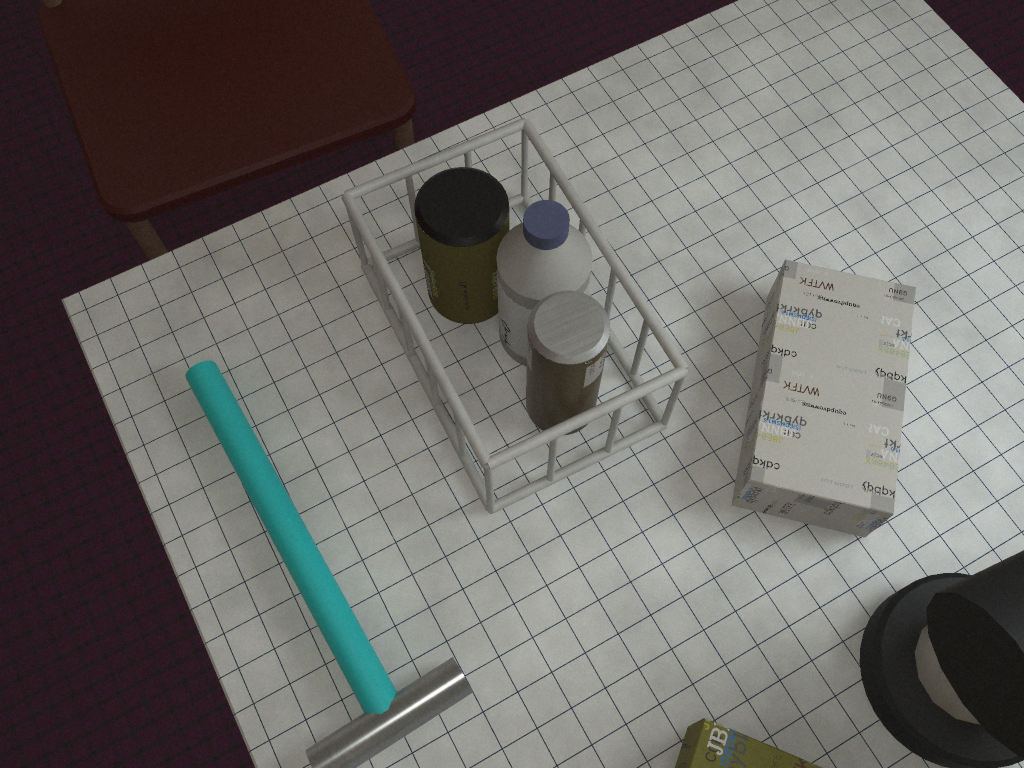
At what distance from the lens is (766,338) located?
2.380 feet

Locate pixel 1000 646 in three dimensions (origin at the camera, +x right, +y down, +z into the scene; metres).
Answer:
(0.246, 0.132, 0.488)

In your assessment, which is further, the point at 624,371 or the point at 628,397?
the point at 624,371

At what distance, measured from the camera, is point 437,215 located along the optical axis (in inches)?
26.23

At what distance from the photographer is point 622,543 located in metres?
0.696

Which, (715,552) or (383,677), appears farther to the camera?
(715,552)

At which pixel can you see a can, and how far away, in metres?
(564, 357), 0.610 metres

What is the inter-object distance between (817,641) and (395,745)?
295 mm

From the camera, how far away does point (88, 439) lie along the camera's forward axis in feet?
5.261

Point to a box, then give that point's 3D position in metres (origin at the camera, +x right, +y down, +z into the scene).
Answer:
(827, 400), at (0.220, 0.012, 0.677)

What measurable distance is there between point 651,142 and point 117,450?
1.125 metres

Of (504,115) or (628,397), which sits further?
(504,115)

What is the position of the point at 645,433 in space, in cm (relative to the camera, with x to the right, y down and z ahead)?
(9.9, 3.7, 72.1)

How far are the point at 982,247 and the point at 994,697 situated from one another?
419 mm

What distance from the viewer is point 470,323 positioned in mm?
764

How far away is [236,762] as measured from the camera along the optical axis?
4.589ft

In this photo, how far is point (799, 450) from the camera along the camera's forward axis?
2.171ft

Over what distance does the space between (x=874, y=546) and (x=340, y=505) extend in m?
0.387

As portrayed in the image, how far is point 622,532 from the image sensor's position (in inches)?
27.54
